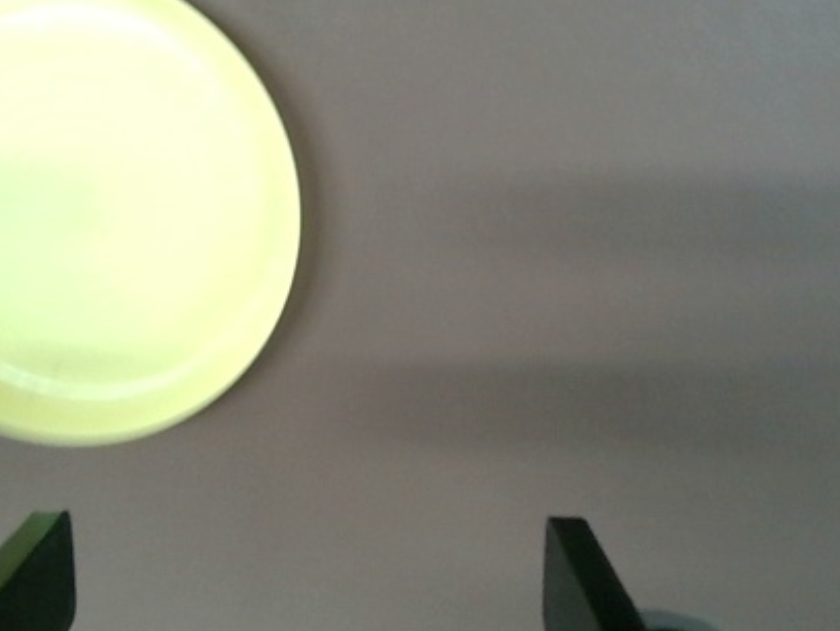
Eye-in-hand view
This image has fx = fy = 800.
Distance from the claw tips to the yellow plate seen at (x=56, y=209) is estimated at twenty centimetres.
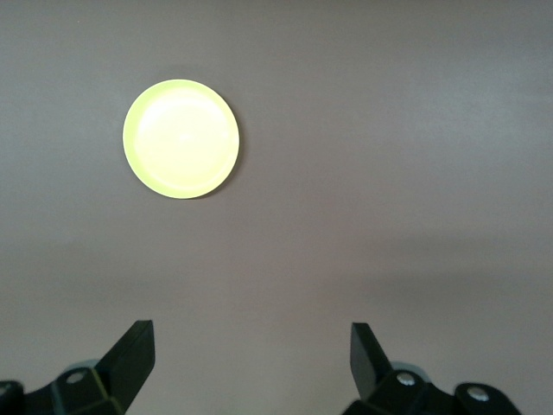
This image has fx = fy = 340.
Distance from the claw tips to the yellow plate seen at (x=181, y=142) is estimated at forty-four centimetres.
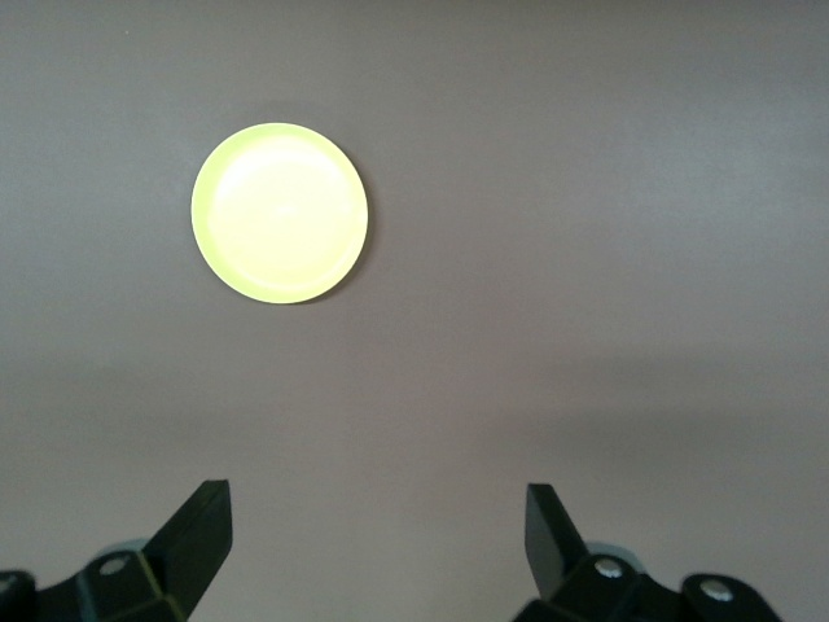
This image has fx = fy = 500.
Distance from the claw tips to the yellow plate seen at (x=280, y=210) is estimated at forty-three centimetres.
